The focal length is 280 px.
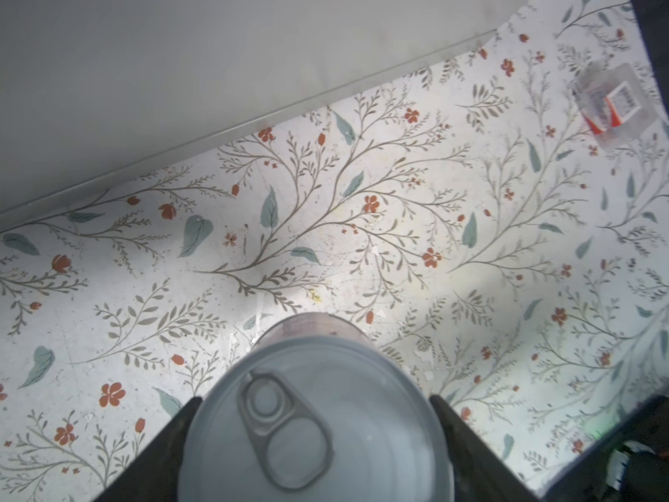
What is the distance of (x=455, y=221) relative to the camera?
282 mm

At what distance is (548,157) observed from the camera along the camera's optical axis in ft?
1.049

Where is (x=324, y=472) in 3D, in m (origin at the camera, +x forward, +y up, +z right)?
(0.078, -0.057, -0.003)

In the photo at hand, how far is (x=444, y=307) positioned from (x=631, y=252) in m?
0.253

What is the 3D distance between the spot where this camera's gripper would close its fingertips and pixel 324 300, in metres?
0.147

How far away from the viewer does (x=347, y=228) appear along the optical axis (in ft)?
0.816

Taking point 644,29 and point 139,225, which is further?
point 644,29

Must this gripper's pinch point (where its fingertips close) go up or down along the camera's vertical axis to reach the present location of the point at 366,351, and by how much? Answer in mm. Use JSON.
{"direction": "up", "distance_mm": 25}

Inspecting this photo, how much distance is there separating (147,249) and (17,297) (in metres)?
0.085

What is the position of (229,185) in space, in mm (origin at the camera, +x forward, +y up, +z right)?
(219, 48, -85)

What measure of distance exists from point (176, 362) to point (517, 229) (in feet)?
1.102

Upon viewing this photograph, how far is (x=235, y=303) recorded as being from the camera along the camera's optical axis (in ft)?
0.716

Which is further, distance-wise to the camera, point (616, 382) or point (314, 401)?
point (616, 382)

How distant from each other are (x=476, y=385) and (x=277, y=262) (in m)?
0.222

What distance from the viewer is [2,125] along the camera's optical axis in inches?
4.04

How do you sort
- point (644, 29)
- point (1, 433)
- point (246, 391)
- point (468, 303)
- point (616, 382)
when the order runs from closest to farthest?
point (246, 391), point (1, 433), point (468, 303), point (616, 382), point (644, 29)

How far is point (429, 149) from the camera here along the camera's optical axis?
0.907ft

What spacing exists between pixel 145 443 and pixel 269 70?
0.252 m

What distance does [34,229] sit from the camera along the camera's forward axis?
0.179m

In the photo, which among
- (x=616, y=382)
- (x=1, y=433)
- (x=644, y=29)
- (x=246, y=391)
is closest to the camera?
(x=246, y=391)

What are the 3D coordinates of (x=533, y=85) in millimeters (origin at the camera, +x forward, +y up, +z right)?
(317, 165, 210)

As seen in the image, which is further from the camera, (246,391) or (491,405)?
(491,405)

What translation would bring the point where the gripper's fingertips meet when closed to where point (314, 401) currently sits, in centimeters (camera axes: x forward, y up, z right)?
(-1.6, 1.2, 0.2)

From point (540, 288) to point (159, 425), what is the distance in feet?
1.216

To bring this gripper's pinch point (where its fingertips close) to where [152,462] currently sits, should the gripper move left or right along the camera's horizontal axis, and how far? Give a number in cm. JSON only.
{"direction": "left", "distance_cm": 3.5}

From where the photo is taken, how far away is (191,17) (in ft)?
0.334

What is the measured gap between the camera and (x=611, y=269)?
342mm
